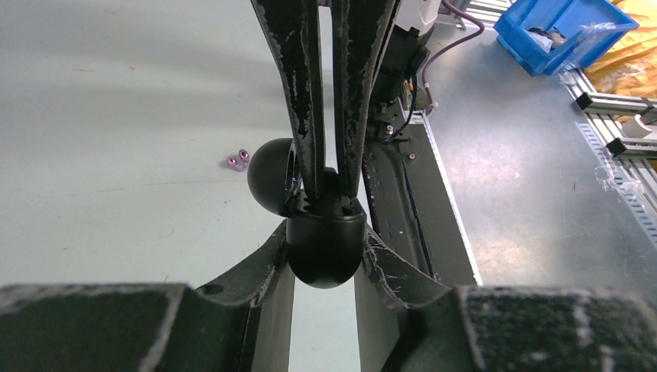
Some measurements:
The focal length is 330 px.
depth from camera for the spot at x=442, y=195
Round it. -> Roughly 0.48 m.
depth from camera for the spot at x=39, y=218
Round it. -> Roughly 0.35 m.
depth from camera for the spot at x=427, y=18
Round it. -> Roughly 0.41 m.
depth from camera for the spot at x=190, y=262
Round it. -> Roughly 0.36 m.
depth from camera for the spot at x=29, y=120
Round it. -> Roughly 0.41 m.
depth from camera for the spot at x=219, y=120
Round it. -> Roughly 0.47 m.
